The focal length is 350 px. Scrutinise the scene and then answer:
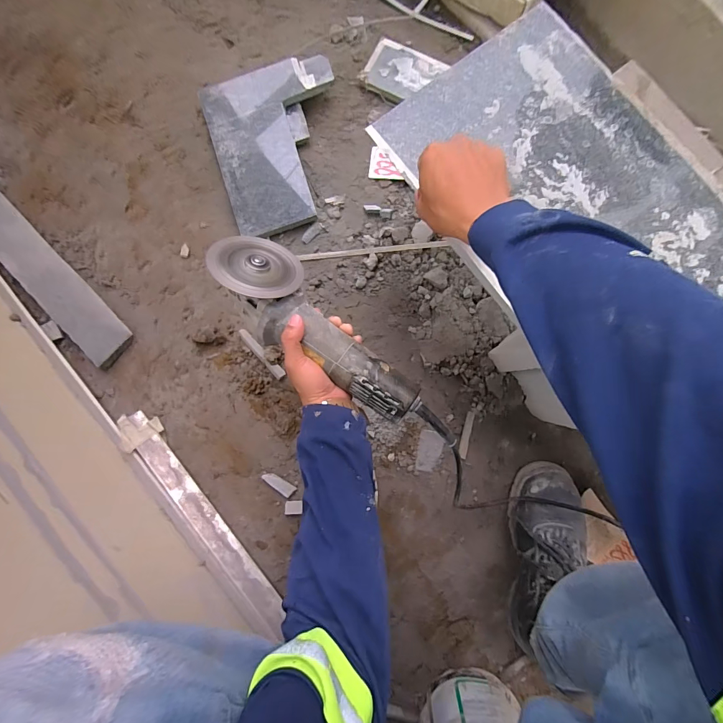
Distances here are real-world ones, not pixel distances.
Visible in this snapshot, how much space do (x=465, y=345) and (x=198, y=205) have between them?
0.54 metres

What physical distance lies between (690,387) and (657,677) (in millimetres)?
190

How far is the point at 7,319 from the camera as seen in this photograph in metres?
0.59

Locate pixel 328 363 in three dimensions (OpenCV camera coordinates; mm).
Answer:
(-37, 2, 402)

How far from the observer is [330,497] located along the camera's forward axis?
1.123 ft

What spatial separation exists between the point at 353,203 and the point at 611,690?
67.0cm

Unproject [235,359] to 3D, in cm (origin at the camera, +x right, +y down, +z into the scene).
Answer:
(-22.0, -0.3, 61.9)

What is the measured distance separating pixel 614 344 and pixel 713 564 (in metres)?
0.11

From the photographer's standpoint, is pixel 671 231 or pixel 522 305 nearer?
pixel 522 305

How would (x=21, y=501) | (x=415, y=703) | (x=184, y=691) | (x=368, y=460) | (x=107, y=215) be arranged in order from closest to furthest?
(x=184, y=691) → (x=368, y=460) → (x=21, y=501) → (x=415, y=703) → (x=107, y=215)

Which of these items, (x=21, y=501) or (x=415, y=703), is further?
(x=415, y=703)

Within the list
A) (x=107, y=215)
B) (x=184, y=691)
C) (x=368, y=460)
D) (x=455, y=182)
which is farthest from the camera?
(x=107, y=215)

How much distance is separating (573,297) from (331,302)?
44.2 centimetres

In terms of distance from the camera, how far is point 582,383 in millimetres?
220

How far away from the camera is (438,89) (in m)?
0.42

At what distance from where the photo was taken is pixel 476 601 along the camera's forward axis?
1.893ft

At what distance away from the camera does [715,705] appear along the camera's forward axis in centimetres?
15.8

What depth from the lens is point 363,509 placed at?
1.151 ft

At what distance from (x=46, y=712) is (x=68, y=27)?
3.357ft

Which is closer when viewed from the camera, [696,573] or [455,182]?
[696,573]

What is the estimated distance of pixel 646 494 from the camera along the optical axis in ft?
0.60

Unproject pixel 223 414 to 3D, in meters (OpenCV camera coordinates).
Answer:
(-0.234, 0.090, 0.602)

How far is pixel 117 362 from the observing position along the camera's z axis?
24.15 inches
